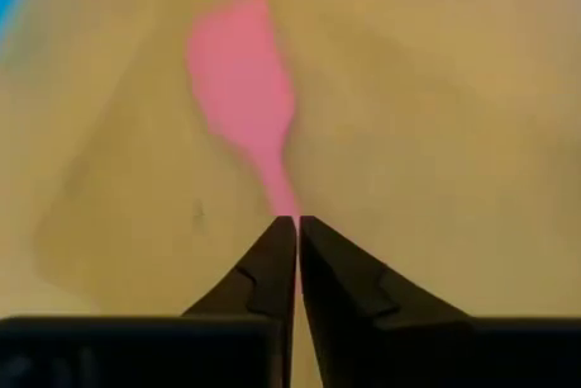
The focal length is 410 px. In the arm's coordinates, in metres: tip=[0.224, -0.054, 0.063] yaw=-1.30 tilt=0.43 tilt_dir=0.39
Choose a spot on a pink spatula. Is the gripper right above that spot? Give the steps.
Pink spatula: pixel (243, 76)
Going straight down, the gripper lands at: (287, 216)
Gap right in the picture ≈ -0.020 m
Gap up in the picture ≈ 0.060 m
Picture right, in the arm's axes = (cos(yaw), sin(yaw)) = (cos(-1.30), sin(-1.30)) = (0.267, -0.964)
Picture up, in the arm's axes = (-sin(yaw), cos(yaw)) = (0.964, 0.267)
Move = gap right × picture right + gap up × picture up = -0.020 × (0.267, -0.964) + 0.060 × (0.964, 0.267) = (0.052, 0.035) m
Target = tip + move = (0.224, -0.054) + (0.052, 0.035) = (0.276, -0.019) m
Distance to move = √(0.052² + 0.035²) = 0.063 m
Lined up (within 0.02 m)? 0.063 ≥ 0.02, so no
